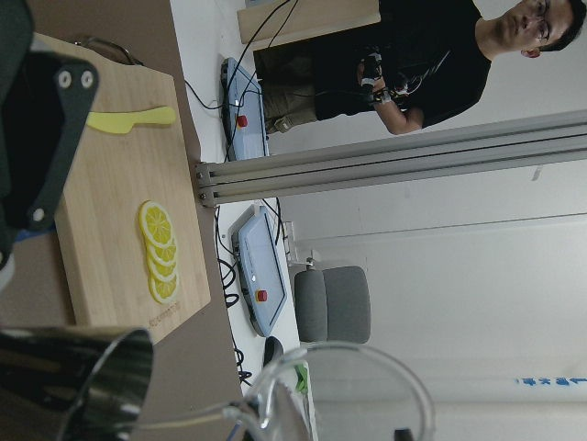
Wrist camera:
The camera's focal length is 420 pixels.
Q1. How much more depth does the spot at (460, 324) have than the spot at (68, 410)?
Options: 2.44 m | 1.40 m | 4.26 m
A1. 2.44 m

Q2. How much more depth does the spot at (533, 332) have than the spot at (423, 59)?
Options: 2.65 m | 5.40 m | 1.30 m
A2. 1.30 m

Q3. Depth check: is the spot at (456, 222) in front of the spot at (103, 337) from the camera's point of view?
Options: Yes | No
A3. No

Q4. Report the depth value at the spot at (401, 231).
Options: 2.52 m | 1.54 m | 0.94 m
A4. 2.52 m

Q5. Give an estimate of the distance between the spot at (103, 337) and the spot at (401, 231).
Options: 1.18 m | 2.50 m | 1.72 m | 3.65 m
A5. 2.50 m

